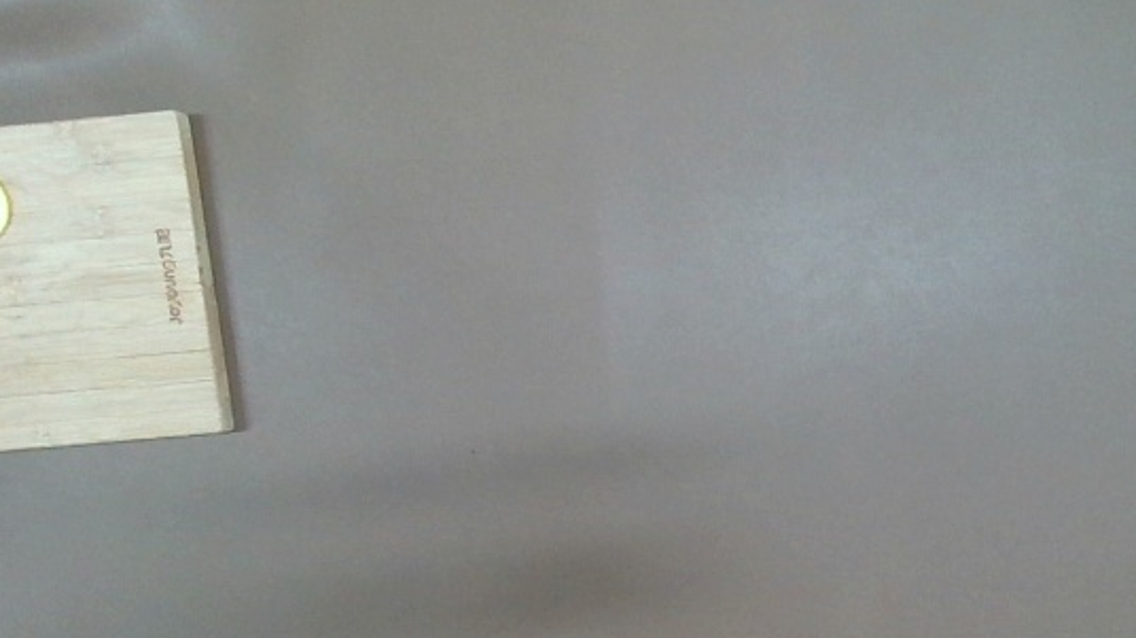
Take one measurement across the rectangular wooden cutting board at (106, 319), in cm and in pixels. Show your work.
Physical span ≈ 23.5 cm
Opposite edges: (90, 120), (116, 439)
Apparent span = √((116 - 90)² + (439 - 120)²) = 320 px
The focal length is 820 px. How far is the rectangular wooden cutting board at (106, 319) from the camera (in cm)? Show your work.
Depth = focal length · physical span / apparent span = 820 · 23.5 / 320 = 60.2 cm
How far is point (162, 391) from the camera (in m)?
0.617
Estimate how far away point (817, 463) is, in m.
0.616
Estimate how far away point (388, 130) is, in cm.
60.1
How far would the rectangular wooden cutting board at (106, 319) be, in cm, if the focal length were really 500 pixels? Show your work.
Depth = focal length · physical span / apparent span = 500 · 23.5 / 320 = 36.7 cm
